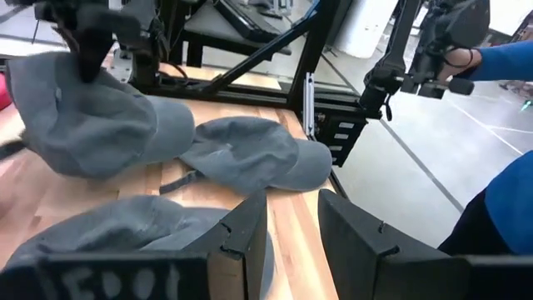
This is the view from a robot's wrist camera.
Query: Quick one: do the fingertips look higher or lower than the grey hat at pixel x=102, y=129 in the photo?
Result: Lower.
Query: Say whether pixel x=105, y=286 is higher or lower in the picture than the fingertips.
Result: Lower.
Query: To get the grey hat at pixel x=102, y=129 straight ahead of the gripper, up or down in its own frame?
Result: Down.
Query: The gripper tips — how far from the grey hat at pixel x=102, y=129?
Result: Approximately 314mm.
